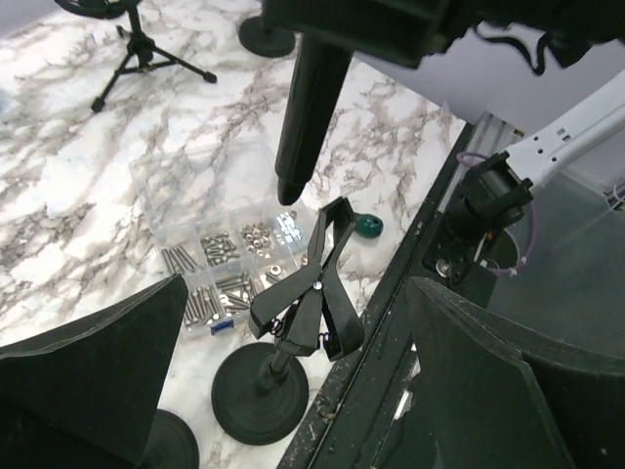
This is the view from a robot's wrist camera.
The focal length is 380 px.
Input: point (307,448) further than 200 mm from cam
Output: yes
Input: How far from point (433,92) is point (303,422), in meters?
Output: around 0.682 m
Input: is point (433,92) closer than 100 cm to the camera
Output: yes
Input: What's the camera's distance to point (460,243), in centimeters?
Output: around 59.5 cm
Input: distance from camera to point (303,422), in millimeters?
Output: around 435 mm
